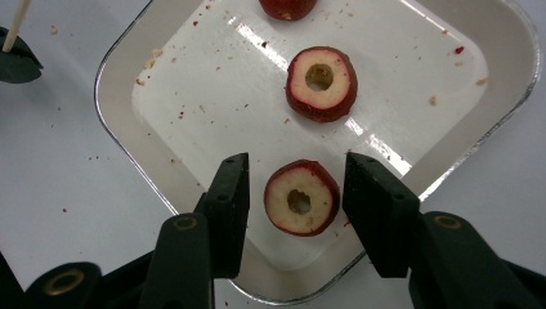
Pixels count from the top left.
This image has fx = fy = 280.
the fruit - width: 3 cm
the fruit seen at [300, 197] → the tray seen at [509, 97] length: 8 cm
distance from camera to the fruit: 11 cm
